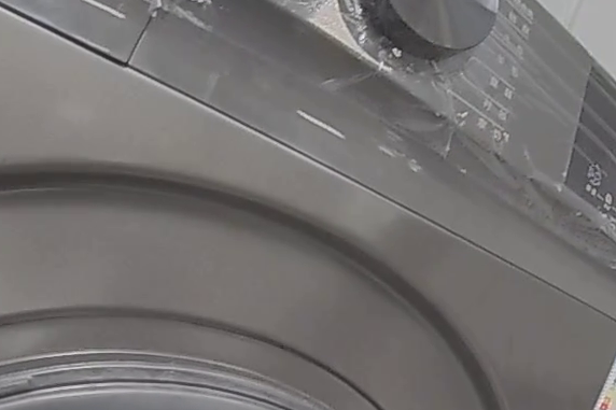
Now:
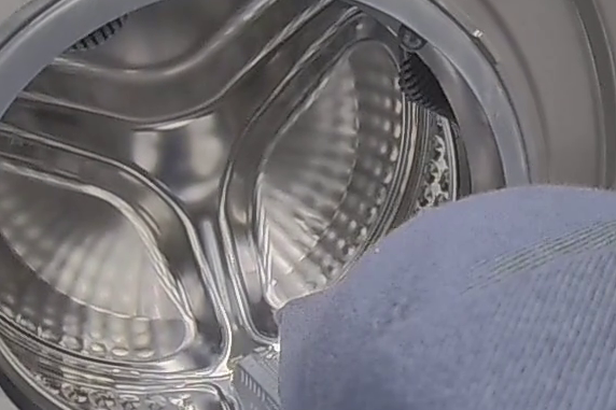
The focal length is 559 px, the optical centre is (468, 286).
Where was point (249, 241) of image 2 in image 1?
out of view
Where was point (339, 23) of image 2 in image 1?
hidden
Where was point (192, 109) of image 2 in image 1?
hidden
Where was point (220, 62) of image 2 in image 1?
hidden
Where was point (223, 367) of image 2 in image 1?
out of view
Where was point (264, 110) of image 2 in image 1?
hidden
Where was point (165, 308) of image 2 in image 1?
out of view
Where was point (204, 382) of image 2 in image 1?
out of view
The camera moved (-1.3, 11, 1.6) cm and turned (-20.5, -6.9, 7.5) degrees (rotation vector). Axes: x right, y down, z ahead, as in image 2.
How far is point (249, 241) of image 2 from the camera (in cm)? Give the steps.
Match in image 1: out of view, so can't triangulate
Depth ≈ 53.8 cm
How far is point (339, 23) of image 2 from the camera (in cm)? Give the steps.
Match in image 1: hidden, so can't triangulate
Depth ≈ 50.2 cm
